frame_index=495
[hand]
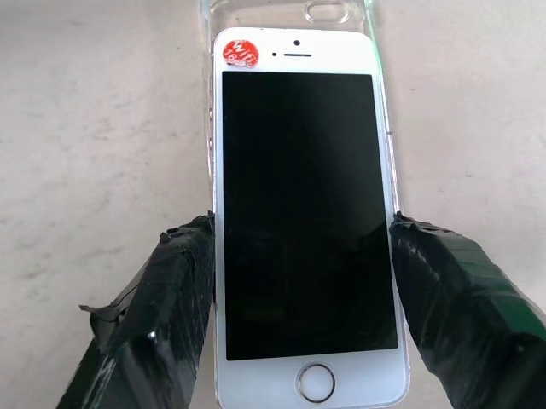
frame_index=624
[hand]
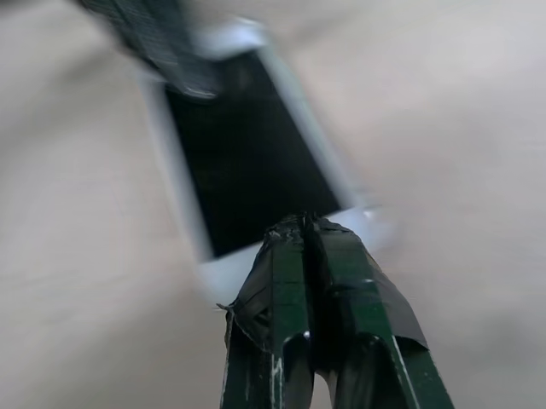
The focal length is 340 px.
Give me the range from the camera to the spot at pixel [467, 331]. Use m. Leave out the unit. 0.098
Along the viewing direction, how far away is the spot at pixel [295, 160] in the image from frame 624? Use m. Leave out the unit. 0.127
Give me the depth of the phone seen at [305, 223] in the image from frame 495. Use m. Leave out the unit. 0.099
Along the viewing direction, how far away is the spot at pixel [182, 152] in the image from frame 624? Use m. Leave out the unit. 0.132
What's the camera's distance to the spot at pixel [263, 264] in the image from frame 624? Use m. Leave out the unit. 0.070
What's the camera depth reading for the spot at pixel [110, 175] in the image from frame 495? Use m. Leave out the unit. 0.106
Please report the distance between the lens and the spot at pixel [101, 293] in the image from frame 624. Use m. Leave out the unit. 0.120
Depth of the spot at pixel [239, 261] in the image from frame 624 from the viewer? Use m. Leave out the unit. 0.113
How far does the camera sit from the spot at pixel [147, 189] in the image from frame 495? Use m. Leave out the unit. 0.107
